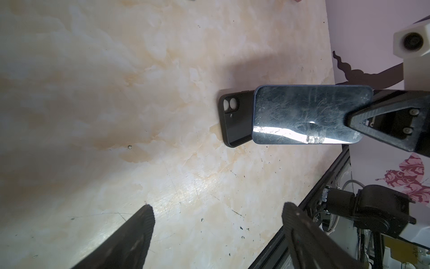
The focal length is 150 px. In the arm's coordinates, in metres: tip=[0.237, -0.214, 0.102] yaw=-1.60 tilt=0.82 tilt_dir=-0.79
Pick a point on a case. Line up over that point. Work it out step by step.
Case: pixel (234, 121)
Going straight down, the gripper lands at: (166, 183)
Gap right in the picture ≈ 0.100 m
Gap up in the picture ≈ 0.073 m
Picture right, in the arm's axes = (cos(yaw), sin(yaw)) = (cos(-1.60), sin(-1.60)) = (-0.029, -1.000)
Picture up, in the arm's axes = (-sin(yaw), cos(yaw)) = (1.000, -0.029)
Move = gap right × picture right + gap up × picture up = 0.100 × (-0.029, -1.000) + 0.073 × (1.000, -0.029) = (0.070, -0.102) m
Target = tip + move = (0.237, -0.214) + (0.070, -0.102) = (0.307, -0.316) m
Distance to move = √(0.070² + (-0.102)²) = 0.124 m
Lined up already (within 0.02 m)? 0.124 ≥ 0.02, so no
